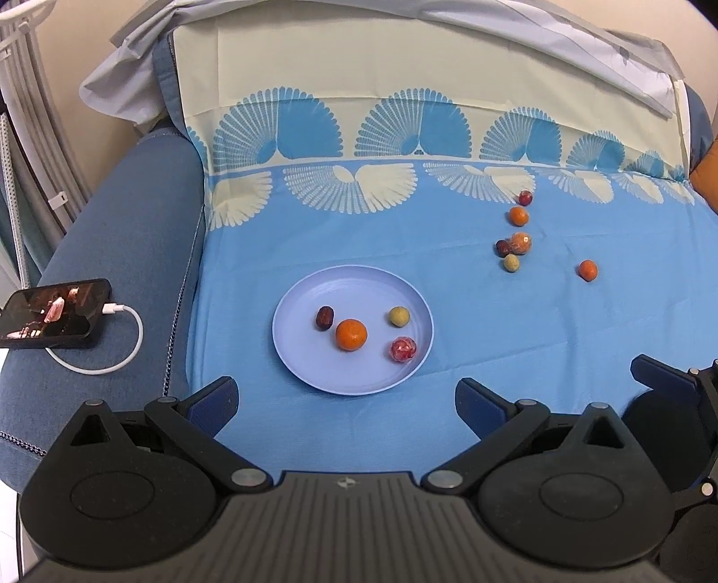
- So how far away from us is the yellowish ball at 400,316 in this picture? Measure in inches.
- 16 inches.
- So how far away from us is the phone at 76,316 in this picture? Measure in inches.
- 9 inches.
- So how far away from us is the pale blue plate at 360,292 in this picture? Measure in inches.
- 18 inches.
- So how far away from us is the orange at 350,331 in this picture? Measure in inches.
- 15 inches.
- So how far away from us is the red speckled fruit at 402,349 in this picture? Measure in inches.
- 15 inches.
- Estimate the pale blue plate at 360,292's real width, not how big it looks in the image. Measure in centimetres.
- 20 centimetres.
